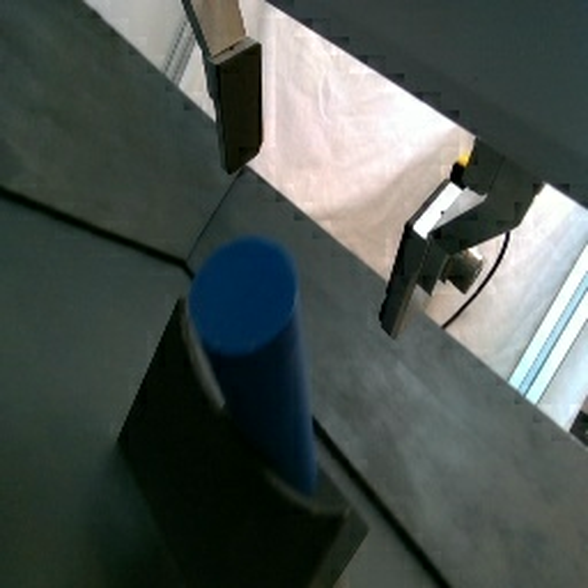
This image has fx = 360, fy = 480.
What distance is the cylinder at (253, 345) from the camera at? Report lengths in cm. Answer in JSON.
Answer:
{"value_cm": 11.9}
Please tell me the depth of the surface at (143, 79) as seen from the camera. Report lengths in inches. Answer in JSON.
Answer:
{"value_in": 19.1}
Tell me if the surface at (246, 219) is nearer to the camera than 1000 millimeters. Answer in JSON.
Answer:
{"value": true}
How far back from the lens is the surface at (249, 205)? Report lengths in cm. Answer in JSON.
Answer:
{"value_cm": 59.4}
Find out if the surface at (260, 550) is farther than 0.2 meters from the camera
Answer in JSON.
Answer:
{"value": false}
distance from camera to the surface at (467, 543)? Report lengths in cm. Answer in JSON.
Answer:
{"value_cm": 32.4}
